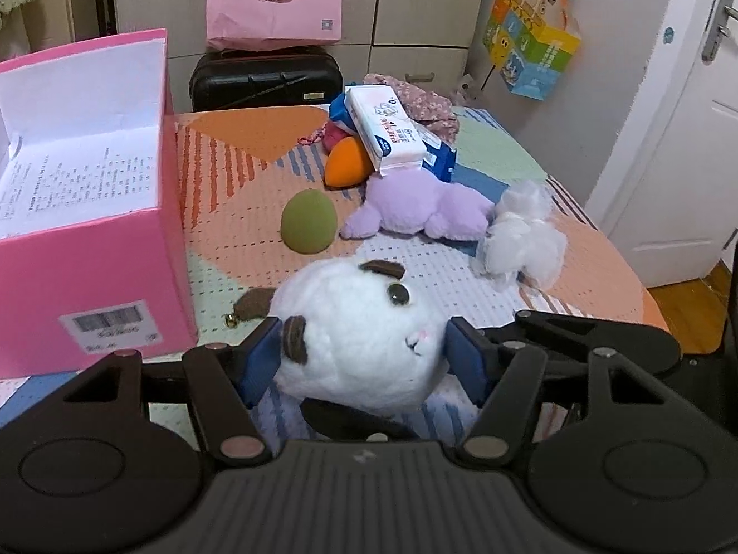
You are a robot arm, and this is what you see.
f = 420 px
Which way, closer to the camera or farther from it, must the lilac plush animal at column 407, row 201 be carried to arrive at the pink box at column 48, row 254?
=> closer
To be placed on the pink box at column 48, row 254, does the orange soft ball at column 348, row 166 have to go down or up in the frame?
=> down
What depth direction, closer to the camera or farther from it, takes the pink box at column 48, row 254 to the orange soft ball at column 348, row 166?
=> farther
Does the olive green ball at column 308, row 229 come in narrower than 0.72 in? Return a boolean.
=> False
